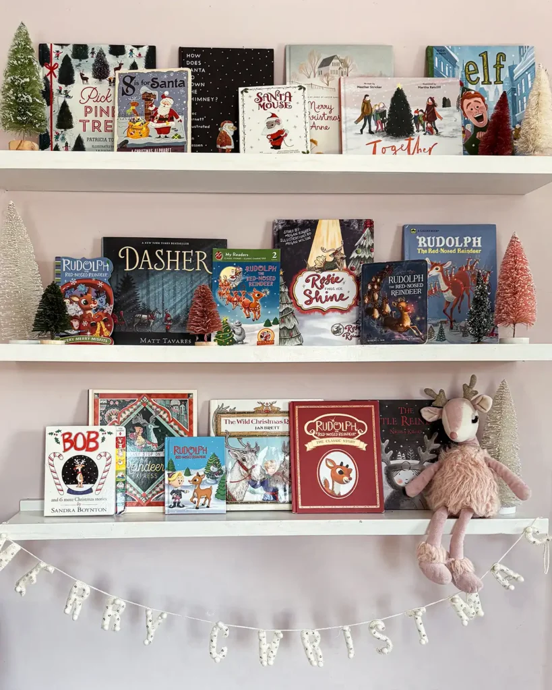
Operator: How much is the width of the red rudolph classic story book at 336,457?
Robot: 21 centimetres
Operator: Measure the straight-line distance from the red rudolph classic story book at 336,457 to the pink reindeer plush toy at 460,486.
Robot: 29 centimetres
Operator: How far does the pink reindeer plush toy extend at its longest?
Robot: 48 centimetres
